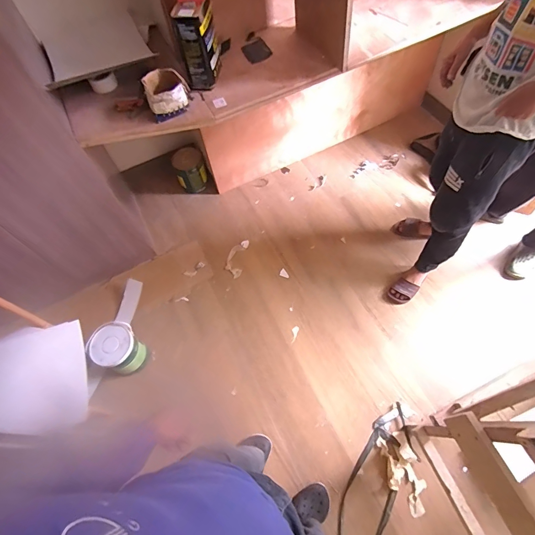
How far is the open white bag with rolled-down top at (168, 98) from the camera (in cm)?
118.0
